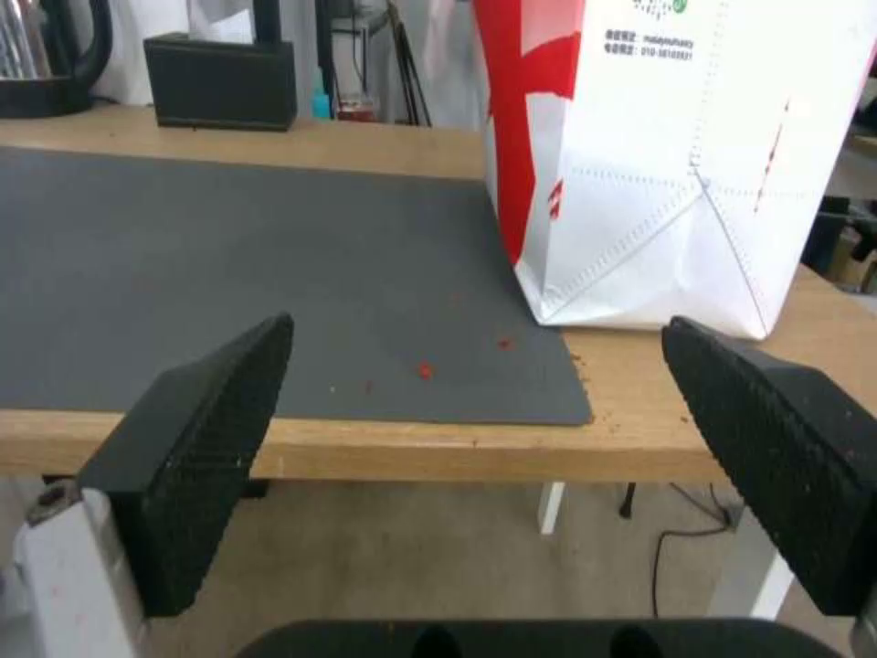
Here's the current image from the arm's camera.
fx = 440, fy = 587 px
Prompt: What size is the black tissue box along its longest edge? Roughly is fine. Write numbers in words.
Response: Twenty-one centimetres.

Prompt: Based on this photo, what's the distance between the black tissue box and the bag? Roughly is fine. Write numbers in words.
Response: Sixty-seven centimetres.

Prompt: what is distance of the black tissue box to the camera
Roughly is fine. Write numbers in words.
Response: Sixty-nine centimetres.

